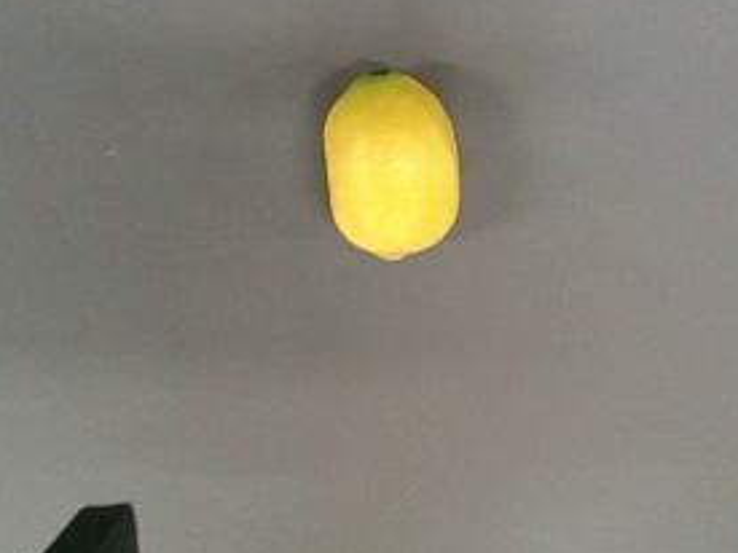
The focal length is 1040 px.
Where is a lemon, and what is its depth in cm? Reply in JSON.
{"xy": [390, 148], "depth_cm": 45.4}
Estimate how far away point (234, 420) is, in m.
0.574
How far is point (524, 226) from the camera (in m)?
0.532
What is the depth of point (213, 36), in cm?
49.7
